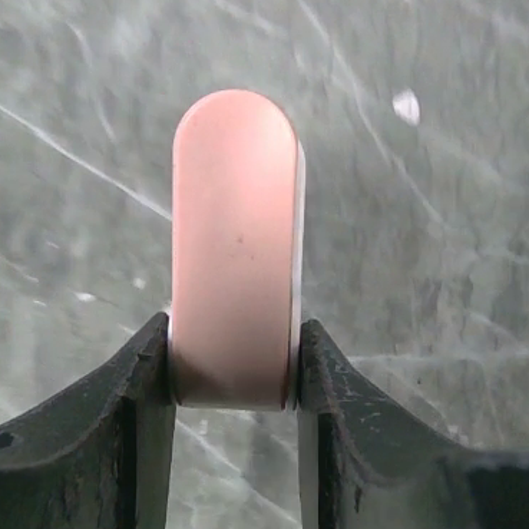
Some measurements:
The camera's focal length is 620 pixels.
### Before I do anything, I need to know how wide the pink stapler is.
Options: 2.3 centimeters | 13.1 centimeters | 4.1 centimeters | 7.4 centimeters
2.3 centimeters

### What's the depth of the pink stapler in this frame?
Options: 5.7 centimeters | 11.2 centimeters
11.2 centimeters

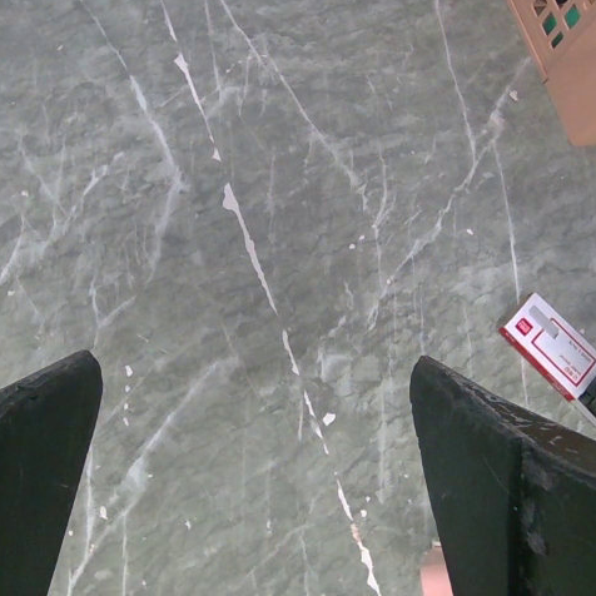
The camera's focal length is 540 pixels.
### What's the depth of the box in this frame?
Options: 24.1 centimeters | 15.7 centimeters | 36.9 centimeters | 10.2 centimeters
36.9 centimeters

